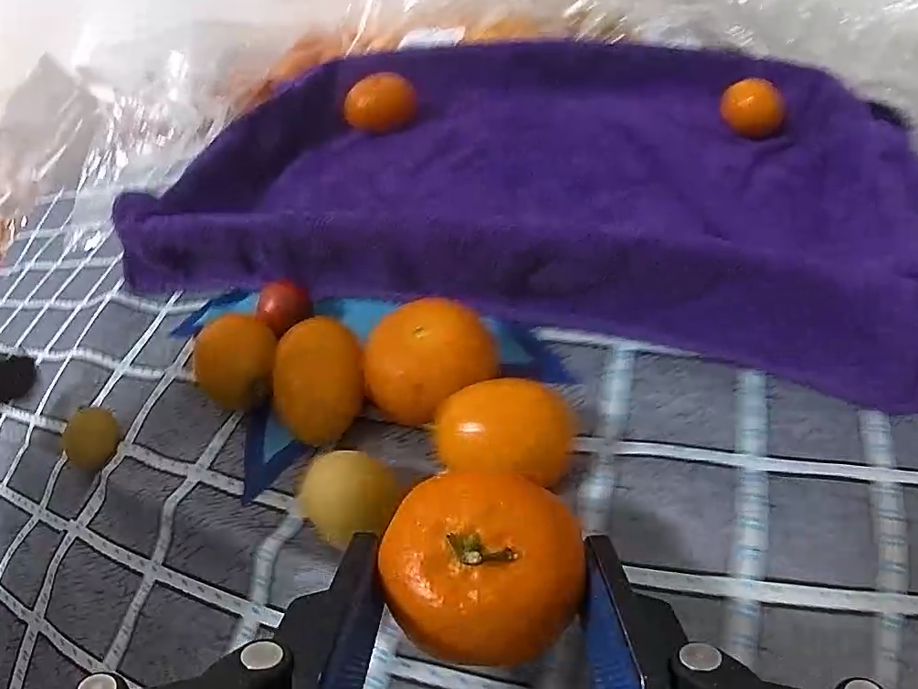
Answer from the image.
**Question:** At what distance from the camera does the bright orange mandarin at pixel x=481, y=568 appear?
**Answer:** 9.6cm.

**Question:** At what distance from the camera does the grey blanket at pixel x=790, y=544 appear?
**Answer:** 12.8cm.

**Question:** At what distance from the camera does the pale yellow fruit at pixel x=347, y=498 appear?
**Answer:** 14.0cm.

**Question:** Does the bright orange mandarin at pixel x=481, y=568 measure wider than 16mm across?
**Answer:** Yep.

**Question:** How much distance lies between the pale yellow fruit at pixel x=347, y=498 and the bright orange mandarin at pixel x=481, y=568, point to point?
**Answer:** 5.6cm.

